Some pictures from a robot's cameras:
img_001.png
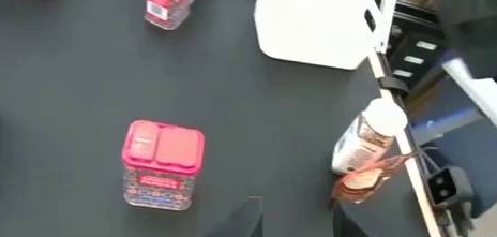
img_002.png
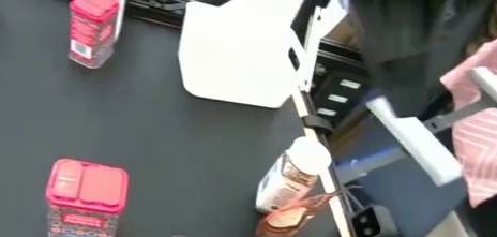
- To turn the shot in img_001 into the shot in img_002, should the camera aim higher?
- yes
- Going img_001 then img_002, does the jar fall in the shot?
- yes
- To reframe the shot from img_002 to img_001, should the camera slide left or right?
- left
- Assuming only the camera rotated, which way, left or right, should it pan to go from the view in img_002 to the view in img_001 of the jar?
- left
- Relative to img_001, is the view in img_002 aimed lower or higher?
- higher
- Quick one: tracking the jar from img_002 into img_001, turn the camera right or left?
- right
